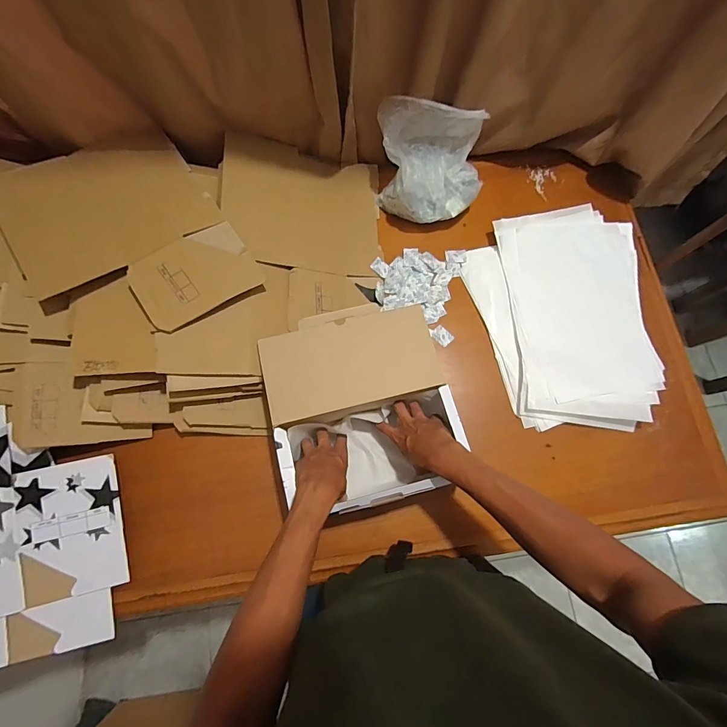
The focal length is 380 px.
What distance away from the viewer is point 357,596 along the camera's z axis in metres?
0.414

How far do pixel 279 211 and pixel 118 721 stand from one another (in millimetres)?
1452

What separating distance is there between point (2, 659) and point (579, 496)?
947 mm

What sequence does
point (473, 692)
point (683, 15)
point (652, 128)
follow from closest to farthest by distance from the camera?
point (473, 692)
point (683, 15)
point (652, 128)

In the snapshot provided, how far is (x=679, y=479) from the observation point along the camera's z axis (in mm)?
680

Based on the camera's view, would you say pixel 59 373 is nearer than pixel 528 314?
Yes

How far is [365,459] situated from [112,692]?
134.9cm

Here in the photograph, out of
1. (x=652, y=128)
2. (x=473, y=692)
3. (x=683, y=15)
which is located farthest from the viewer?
(x=652, y=128)

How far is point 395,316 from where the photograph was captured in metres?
0.646

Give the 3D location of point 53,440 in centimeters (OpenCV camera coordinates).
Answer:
(-49.9, 12.4, 61.7)

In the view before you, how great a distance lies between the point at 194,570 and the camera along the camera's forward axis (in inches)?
24.72

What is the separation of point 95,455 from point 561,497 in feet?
2.626

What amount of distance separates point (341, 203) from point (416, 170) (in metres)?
0.171

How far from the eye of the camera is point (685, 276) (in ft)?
5.206

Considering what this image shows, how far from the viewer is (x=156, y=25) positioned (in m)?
0.509

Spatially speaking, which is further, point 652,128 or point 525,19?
point 652,128

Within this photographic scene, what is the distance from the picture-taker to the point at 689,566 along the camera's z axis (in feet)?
4.489

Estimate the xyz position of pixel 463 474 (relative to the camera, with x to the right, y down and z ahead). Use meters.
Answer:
(0.131, 0.145, 0.503)

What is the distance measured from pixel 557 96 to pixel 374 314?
52.2cm

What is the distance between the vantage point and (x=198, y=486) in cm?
65.2

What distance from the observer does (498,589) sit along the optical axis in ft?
1.197

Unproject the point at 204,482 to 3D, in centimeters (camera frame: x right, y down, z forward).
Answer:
(-27.2, 20.3, 65.5)
